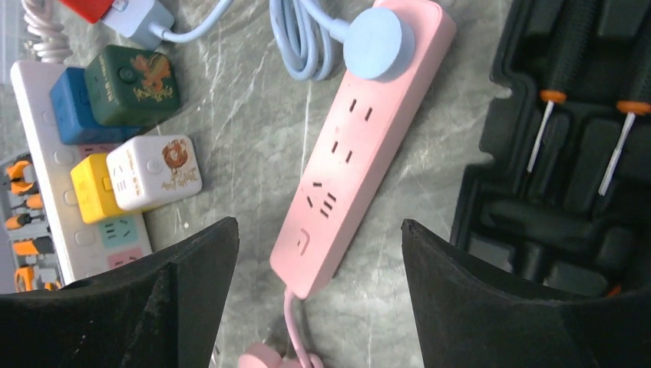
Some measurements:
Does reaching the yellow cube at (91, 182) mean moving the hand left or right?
Left.
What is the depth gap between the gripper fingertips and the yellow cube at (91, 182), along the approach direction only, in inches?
Approx. 4.4in.
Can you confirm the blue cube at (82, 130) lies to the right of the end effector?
No.
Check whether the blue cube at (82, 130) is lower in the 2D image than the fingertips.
No.
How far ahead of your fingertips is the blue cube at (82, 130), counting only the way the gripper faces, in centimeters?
Approx. 15.1cm.
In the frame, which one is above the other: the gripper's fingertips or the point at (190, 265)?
The gripper's fingertips.
